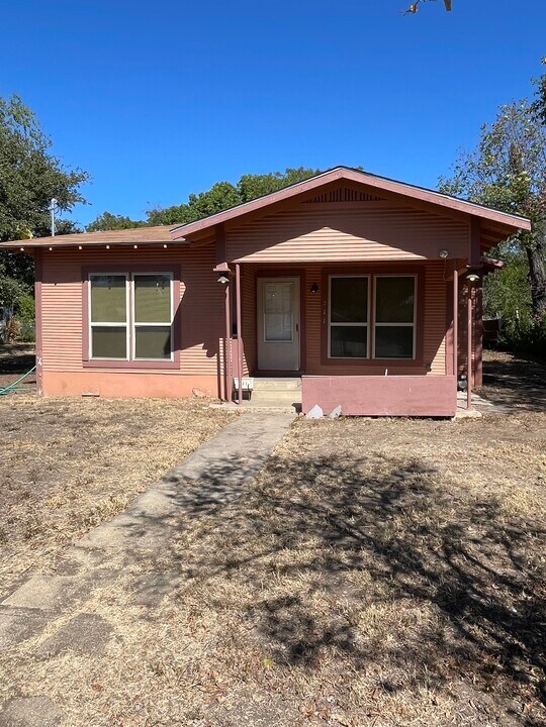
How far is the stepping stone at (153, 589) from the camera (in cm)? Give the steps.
Endpoints: (133, 603), (177, 572)
Real size ≈ 32.4 cm
Size in pixels = sqrt((177 - 133)^2 + (603 - 572)^2) = 54 px
Focal length ≈ 590 px
Distance from the camera = focal length * real size / size in pixels = 590 * 32.4 / 54 = 354.0 cm
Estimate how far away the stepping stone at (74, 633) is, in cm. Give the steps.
Endpoints: (41, 643), (108, 641)
Real size ≈ 34.1 cm
Size in pixels = sqrt((108 - 41)^2 + (643 - 641)^2) = 67 px
Distance from the camera = focal length * real size / size in pixels = 590 * 34.1 / 67 = 300.3 cm
